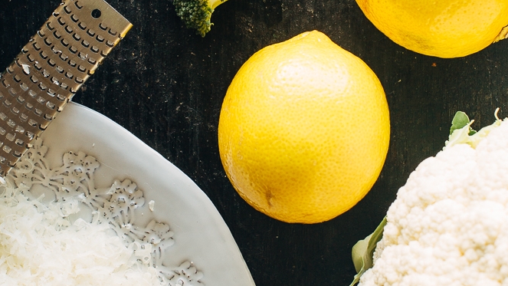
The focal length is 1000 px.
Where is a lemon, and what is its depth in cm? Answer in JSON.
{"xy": [304, 129], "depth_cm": 38.7}
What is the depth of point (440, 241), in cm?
37.9
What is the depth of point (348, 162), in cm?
39.6
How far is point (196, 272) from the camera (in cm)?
43.1
